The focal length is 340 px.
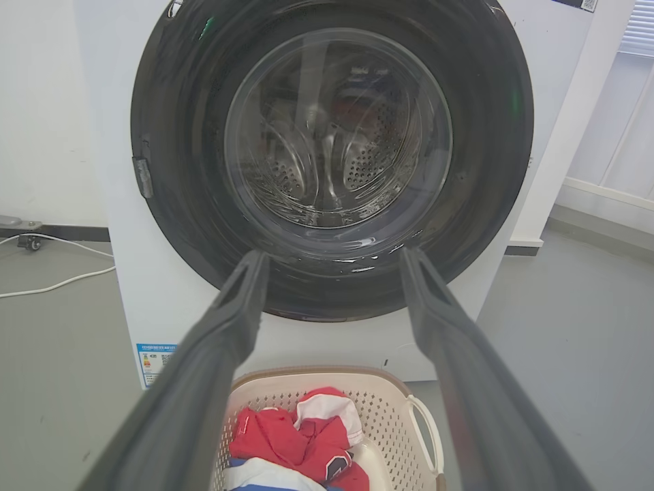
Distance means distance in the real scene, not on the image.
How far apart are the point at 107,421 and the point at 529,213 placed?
1426mm

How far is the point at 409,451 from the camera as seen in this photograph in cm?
50.8

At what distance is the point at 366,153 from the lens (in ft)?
1.614

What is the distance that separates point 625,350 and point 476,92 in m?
0.967

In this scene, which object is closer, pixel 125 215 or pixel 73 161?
pixel 125 215

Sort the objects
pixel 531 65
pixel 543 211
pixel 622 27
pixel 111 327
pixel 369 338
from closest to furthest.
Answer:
pixel 531 65 → pixel 369 338 → pixel 111 327 → pixel 622 27 → pixel 543 211

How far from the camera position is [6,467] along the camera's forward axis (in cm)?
53.0

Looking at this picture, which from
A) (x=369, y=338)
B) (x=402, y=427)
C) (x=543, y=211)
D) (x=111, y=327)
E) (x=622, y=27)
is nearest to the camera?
(x=402, y=427)

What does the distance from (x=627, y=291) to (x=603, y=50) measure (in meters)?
0.861

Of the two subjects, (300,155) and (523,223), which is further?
(523,223)

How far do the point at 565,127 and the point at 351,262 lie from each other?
3.614 feet

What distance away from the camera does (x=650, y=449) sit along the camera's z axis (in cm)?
63.6

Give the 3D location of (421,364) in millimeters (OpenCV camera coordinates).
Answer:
(193, 245, 686)

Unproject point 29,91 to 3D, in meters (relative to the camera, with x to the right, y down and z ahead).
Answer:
(-0.786, -0.408, 0.885)

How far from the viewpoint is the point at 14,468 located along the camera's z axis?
0.531 metres

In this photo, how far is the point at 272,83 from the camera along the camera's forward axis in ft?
1.361

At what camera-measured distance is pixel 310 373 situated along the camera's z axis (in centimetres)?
56.2

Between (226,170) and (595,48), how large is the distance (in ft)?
4.131

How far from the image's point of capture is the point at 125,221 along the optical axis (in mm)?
461

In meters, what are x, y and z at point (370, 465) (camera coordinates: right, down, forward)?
(0.073, 0.376, 0.573)

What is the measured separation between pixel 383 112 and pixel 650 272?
1.570 meters

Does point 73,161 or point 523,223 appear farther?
point 523,223

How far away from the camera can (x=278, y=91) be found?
1.393 feet
